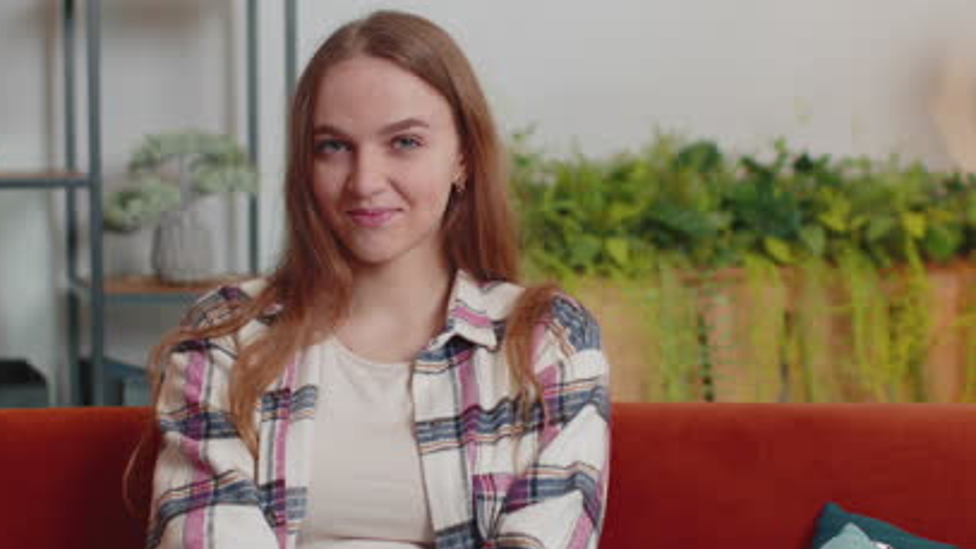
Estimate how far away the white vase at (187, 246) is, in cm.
395.1
